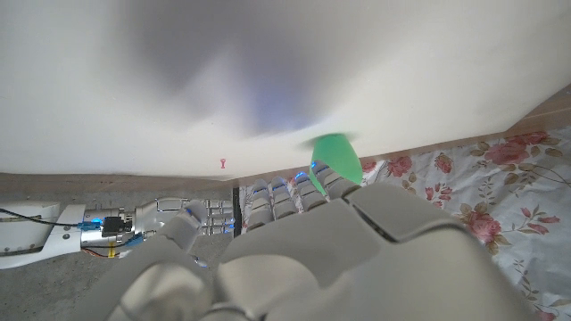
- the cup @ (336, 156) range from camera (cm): 24
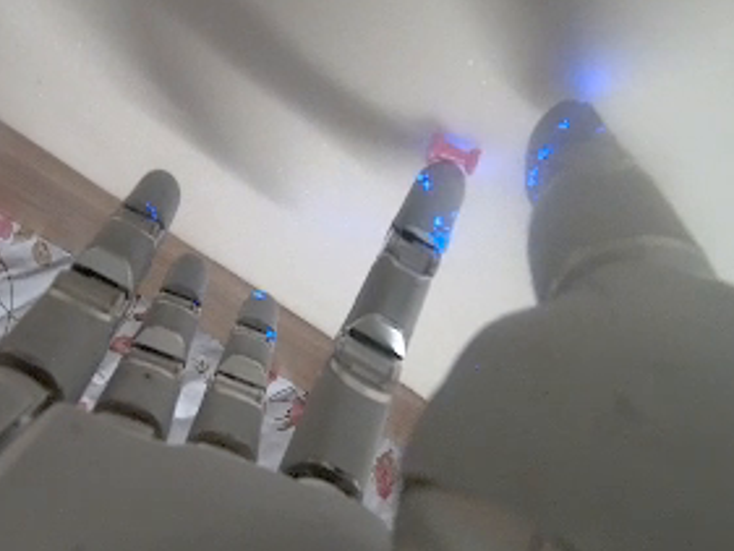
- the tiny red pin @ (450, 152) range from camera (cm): 17
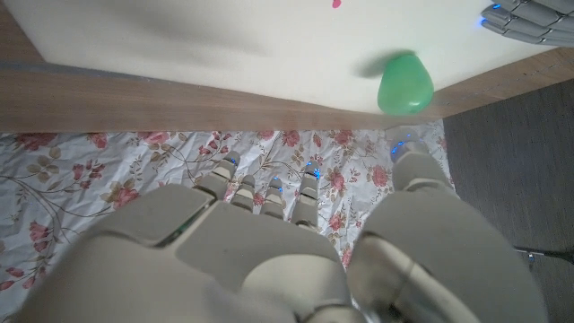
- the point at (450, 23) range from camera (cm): 23
